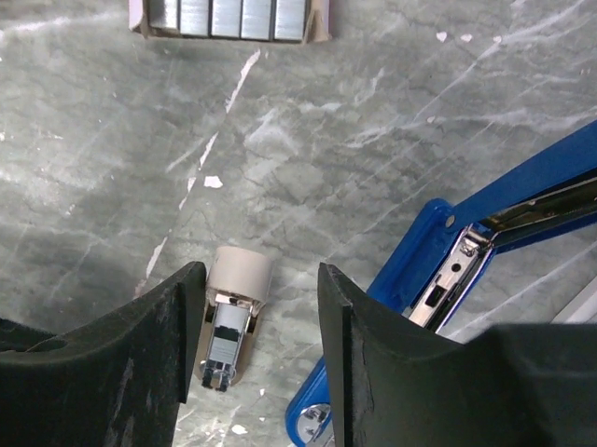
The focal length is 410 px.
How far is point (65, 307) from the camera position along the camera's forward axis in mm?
210

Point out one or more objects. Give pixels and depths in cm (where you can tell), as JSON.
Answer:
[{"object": "staples", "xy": [229, 17]}, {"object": "little beige-grey block", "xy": [233, 317], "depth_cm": 19.2}, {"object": "stapler", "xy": [434, 261], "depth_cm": 17.7}]

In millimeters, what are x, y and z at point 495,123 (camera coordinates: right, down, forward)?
(90, -46, 188)

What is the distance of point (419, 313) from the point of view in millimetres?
182

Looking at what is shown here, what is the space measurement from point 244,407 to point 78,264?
0.119m

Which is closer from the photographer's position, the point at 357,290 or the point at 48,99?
the point at 357,290

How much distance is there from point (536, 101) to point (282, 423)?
0.208 meters

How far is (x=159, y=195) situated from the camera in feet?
0.641

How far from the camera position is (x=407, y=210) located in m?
0.198

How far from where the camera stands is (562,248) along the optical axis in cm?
20.3

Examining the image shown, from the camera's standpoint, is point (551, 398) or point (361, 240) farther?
point (361, 240)

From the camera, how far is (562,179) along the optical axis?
12.6cm

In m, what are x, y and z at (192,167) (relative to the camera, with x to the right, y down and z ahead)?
(-0.051, -0.027, 0.192)

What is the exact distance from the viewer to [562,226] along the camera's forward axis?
0.145 m

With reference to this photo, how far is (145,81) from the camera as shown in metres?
0.182

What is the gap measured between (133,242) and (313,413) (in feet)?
0.427

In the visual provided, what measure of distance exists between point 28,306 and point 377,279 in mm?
186

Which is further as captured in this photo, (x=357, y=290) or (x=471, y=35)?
(x=471, y=35)
